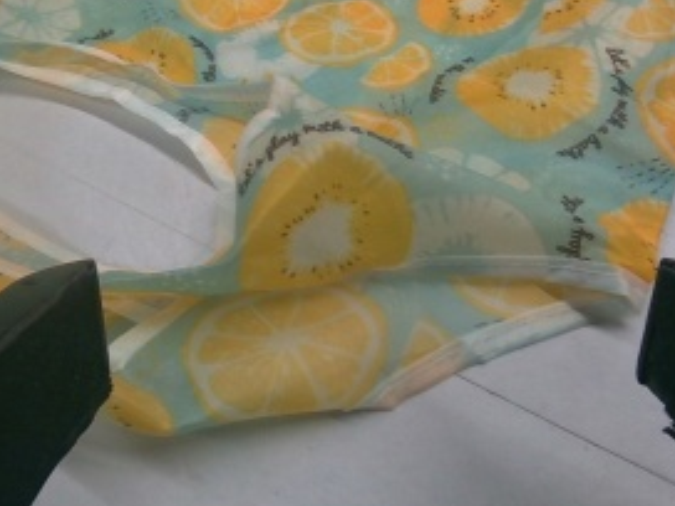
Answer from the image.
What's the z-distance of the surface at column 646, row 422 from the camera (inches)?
5.1 in.

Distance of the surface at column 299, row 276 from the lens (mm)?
140 mm.

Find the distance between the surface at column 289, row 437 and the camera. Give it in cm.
13.4 cm.

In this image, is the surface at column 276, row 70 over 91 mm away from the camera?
Yes.

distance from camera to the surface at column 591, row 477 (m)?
0.124 m.

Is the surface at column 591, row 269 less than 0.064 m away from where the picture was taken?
No.

